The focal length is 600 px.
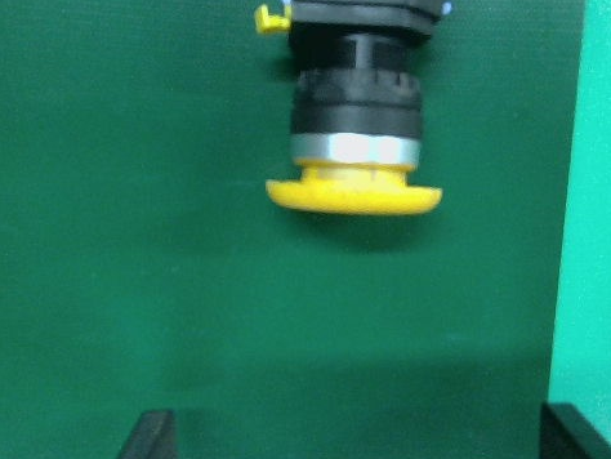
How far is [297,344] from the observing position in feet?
0.504

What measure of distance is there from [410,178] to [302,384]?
0.195 feet

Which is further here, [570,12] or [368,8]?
[570,12]

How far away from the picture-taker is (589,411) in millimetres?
244

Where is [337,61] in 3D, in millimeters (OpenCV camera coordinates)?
(7, -36, 128)

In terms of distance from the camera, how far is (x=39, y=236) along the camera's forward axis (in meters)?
0.143

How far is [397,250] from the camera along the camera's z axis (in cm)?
15.2

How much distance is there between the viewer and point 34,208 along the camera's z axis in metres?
0.142

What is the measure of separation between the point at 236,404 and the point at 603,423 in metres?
0.169

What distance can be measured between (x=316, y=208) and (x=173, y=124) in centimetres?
4.1

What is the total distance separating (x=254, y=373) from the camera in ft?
0.505

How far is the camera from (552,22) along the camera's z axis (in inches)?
5.72

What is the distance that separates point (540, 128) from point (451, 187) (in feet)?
0.088

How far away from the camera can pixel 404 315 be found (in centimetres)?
15.5

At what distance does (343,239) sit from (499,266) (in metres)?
0.041

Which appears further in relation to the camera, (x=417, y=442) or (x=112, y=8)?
(x=417, y=442)

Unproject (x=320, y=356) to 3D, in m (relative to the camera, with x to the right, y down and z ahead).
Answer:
(0.004, 0.032, 0.155)

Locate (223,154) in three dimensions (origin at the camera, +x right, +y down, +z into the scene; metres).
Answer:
(-0.020, -0.018, 0.144)

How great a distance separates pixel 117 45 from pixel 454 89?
0.266ft

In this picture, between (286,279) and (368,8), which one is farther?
(286,279)

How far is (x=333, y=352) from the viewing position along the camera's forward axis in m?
0.155
